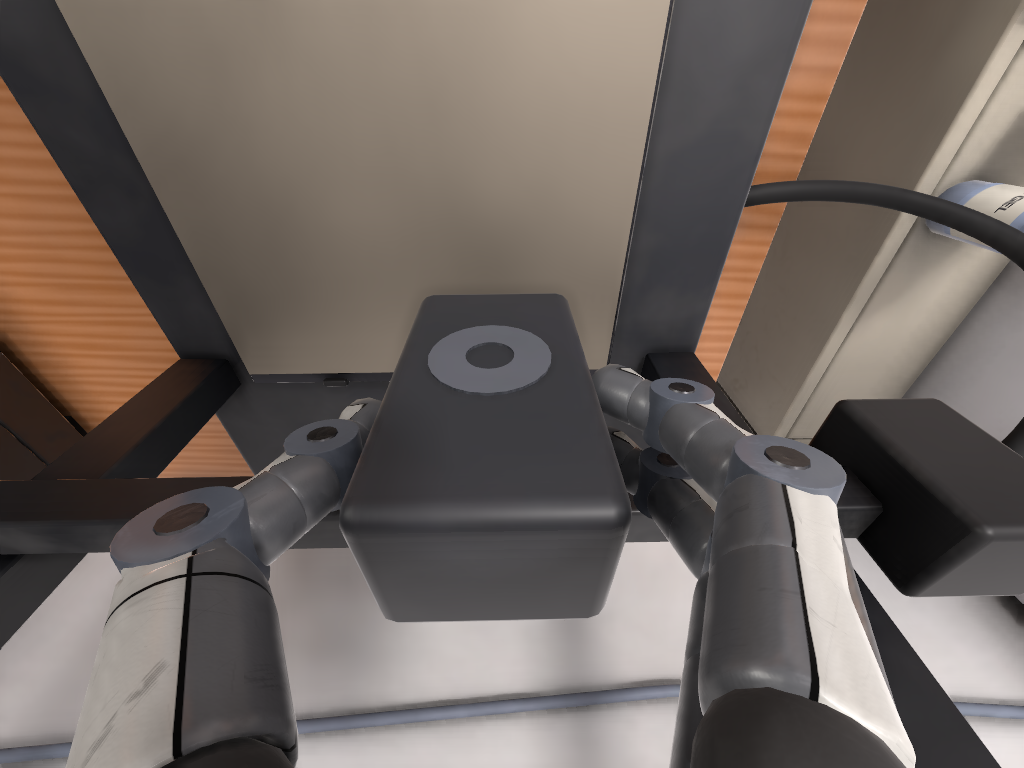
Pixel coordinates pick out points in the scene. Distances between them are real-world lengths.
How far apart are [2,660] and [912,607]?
31.14 inches

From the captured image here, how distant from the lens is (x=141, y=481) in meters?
0.153

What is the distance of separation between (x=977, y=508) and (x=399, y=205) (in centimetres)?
24.2

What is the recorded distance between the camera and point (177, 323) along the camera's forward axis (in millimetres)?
256

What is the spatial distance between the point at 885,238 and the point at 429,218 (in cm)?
38.6

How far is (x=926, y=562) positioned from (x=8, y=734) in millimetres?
569

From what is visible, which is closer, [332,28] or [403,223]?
[332,28]

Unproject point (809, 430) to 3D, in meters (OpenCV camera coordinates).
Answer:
(0.358, 0.056, 0.457)

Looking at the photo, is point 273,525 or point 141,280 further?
point 141,280

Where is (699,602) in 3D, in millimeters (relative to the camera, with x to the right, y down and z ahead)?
(37, 43, 74)

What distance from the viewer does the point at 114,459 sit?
0.196 m

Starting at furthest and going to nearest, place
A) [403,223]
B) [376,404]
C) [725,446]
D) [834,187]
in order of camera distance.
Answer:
[834,187] → [403,223] → [376,404] → [725,446]

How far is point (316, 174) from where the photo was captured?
0.566 feet

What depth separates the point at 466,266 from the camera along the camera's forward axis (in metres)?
0.199

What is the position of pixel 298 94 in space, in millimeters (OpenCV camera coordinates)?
(-87, -118, 155)

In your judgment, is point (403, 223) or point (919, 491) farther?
point (403, 223)

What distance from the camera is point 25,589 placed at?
0.157m

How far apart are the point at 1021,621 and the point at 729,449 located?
0.520 meters

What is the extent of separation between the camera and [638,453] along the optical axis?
0.116 meters

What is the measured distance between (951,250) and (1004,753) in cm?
38.3

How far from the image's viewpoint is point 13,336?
32.9 cm

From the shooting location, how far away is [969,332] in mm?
364

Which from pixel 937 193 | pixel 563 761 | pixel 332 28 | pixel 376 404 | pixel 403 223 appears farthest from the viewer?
pixel 937 193
